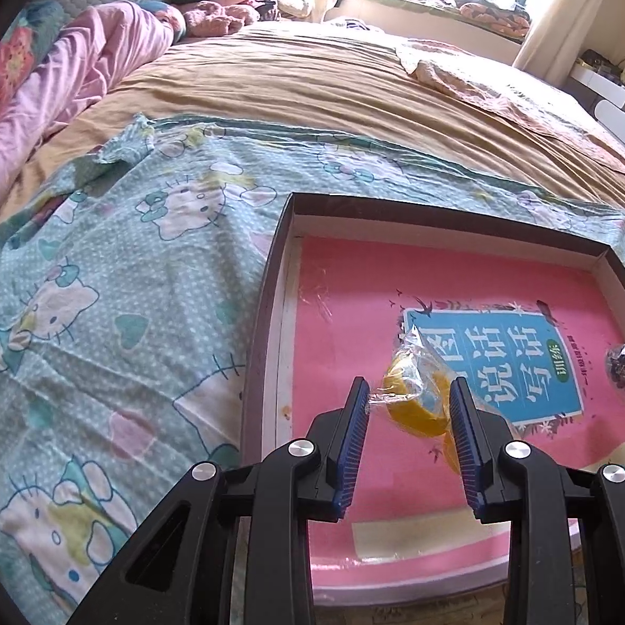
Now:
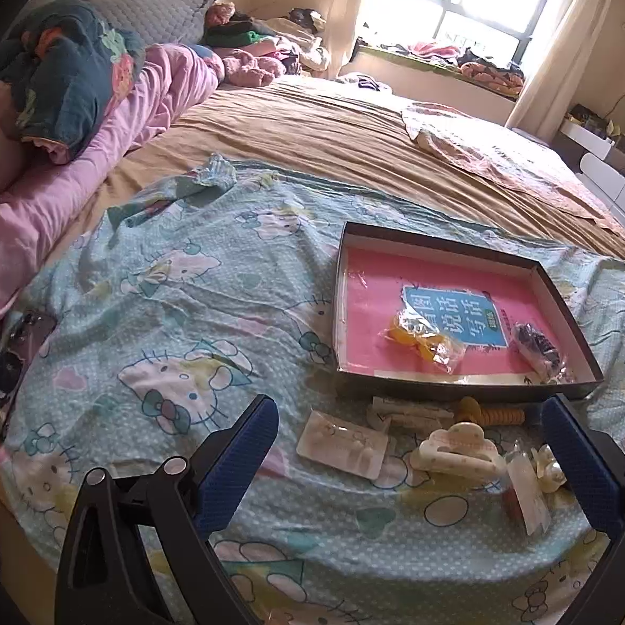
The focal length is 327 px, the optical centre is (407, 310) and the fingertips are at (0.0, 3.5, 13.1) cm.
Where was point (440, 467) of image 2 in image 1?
out of view
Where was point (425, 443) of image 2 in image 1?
out of view
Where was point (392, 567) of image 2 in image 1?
out of view
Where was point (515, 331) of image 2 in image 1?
[595, 373]
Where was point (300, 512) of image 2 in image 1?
out of view
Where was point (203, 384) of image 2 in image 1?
[80, 553]
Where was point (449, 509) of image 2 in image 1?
out of view
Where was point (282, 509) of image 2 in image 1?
out of view
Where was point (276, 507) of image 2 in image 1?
out of view
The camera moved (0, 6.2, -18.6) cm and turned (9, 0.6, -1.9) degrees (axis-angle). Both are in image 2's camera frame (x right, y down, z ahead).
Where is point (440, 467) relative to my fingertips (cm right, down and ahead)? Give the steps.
Match in image 1: out of view, so can't triangulate
Depth ≈ 22.5 cm
Right of the camera ≈ 2.5 cm
Down from the camera ≈ 11.9 cm
Offset = (right, down, depth) - fingertips = (2.5, 11.9, 22.5) - (0.0, 3.5, 13.1) = (2.5, 8.4, 9.4) cm
Between the fingers? no
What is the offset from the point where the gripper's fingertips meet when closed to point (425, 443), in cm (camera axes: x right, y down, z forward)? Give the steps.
Match in image 1: out of view, so can't triangulate
Depth ≈ 23.0 cm
Right of the camera ≈ 1.4 cm
Down from the camera ≈ 10.0 cm
Offset = (right, down, depth) - fingertips = (1.4, 10.0, 23.0) - (0.0, 3.5, 13.1) = (1.4, 6.5, 9.9) cm
Between the fingers? no
